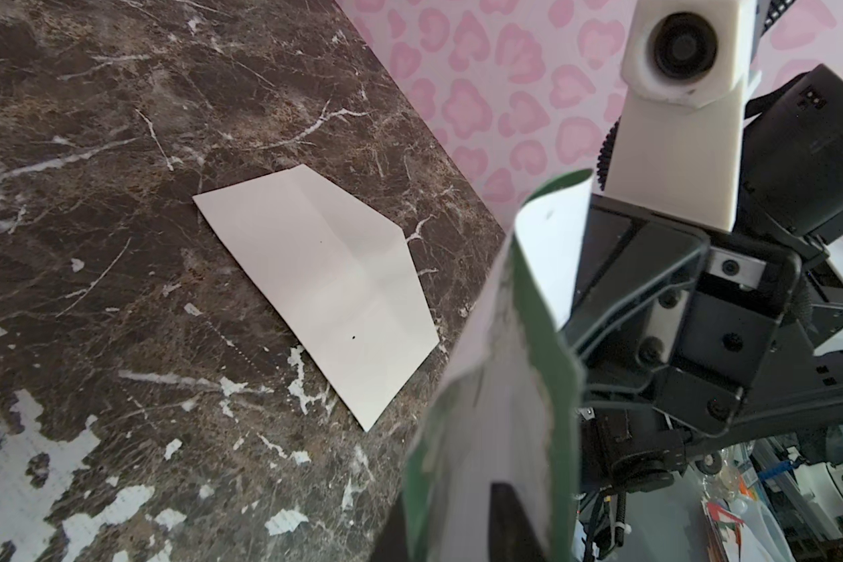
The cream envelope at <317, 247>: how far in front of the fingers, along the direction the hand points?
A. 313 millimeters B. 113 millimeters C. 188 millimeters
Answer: A
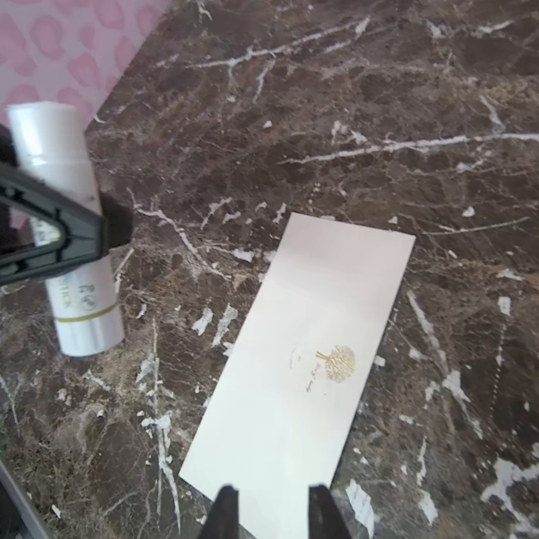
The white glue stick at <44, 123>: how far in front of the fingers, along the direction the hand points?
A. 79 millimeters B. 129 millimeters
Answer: A
